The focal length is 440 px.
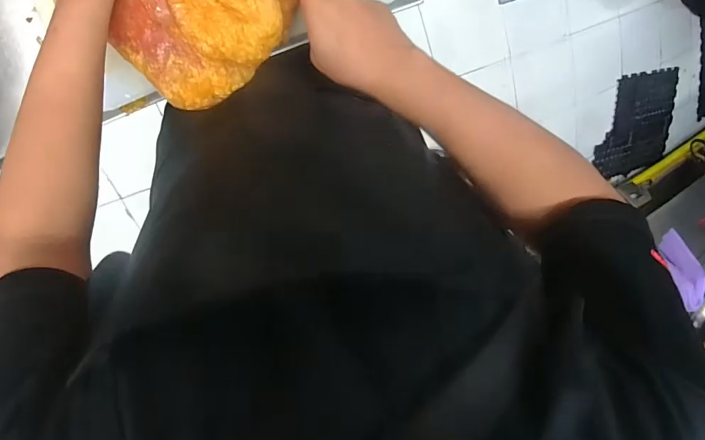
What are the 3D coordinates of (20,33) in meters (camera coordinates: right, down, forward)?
(-0.380, -0.207, 0.365)

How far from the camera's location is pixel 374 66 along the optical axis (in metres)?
0.335

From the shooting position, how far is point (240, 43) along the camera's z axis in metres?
0.347

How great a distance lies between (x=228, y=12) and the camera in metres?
0.330

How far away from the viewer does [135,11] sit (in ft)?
1.054

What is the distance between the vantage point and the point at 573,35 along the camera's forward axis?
56.47 inches

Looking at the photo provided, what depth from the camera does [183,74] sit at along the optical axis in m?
0.358

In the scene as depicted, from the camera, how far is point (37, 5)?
1.117 feet

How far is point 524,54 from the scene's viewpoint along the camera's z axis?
1.449m

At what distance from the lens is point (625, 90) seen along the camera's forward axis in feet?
5.464

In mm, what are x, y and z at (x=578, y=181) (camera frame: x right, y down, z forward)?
(180, -22, 313)
